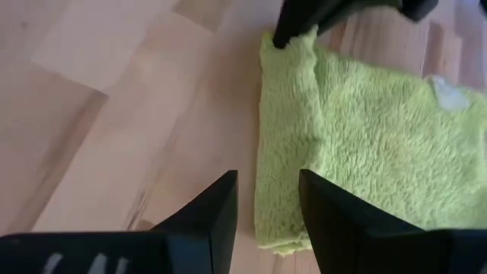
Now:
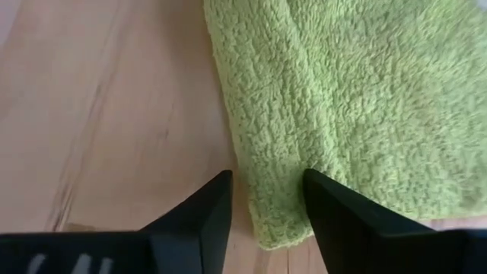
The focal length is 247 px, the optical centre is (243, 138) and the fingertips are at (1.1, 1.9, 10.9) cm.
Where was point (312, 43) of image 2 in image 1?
[329, 110]
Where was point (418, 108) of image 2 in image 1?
[394, 170]
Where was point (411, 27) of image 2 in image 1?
[395, 111]
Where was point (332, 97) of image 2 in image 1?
[337, 150]
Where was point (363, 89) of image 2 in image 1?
[358, 149]
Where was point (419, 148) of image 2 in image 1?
[391, 199]
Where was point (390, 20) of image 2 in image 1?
[382, 104]
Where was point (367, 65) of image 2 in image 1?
[363, 132]
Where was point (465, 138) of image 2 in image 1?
[424, 197]
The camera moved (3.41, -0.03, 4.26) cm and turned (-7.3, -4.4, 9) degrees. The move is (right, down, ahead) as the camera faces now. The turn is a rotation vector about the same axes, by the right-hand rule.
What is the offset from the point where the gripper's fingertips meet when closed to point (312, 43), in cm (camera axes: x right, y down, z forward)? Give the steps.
Match in image 1: (329, 110)
Lens distortion: small
Corrected for the turn = (329, 110) rotated by (7.3, 4.4, -9) degrees = (345, 61)
Parallax in x = 345 − 312 = 33 px
Pixels from centre = 345 − 243 = 102 px
Depth = (focal length × move right − pixels from centre × move ahead) / parallax = (247 × 3.41 − 102 × 4.26) / 33 = (842.27 − 434.52) / 33 = 407.75 / 33 = 12.4 cm
Right of the camera = (x − centre x) × depth / focal length = (312 − 243) × 12.4 / 247 = 3.5 cm
Down from the camera = (y − centre y) × depth / focal length = (43 − 138) × 12.4 / 247 = -4.8 cm
From the fingertips = (right, down, depth) − fingertips = (3.5, -4.8, 12.4) − (1.1, 1.9, 10.9) = (2.4, -6.7, 1.5) cm
Would the fingertips close on that exact spot? no
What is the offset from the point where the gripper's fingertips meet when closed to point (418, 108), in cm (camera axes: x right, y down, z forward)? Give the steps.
Match in image 1: (394, 170)
Lens distortion: small
Corrected for the turn = (394, 170) rotated by (7.3, 4.4, -9) degrees = (422, 113)
Parallax in y = 113 − 108 = 5 px, too small to triangulate
Estimated depth ≈ 13.6 cm
Right of the camera ≈ 9.8 cm
Down from the camera ≈ -1.7 cm
From the fingertips = (right, down, depth) − fingertips = (9.8, -1.7, 13.6) − (1.1, 1.9, 10.9) = (8.7, -3.6, 2.7) cm
Would the fingertips close on that exact spot? no
